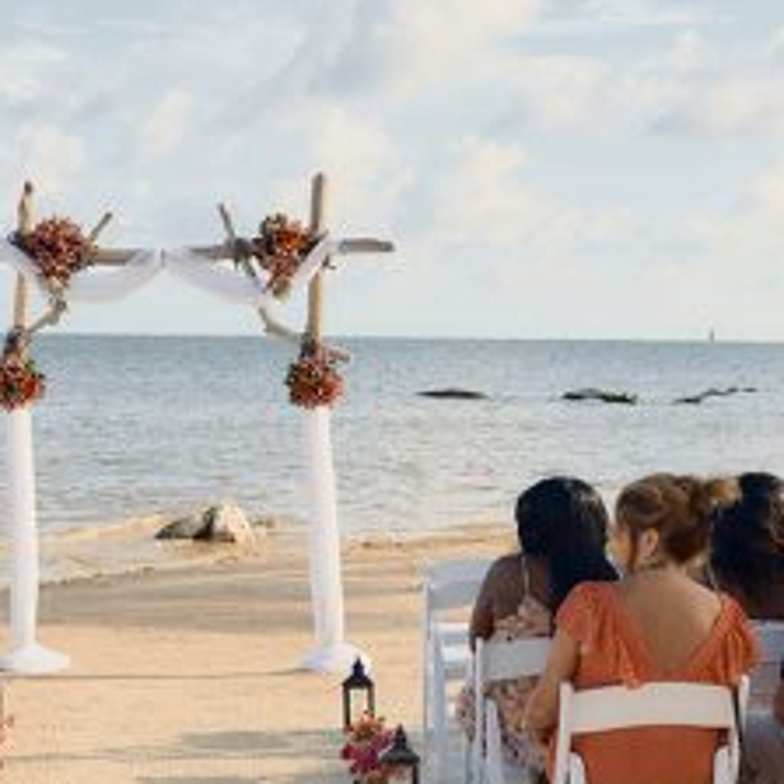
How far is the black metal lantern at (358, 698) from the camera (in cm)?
979.3
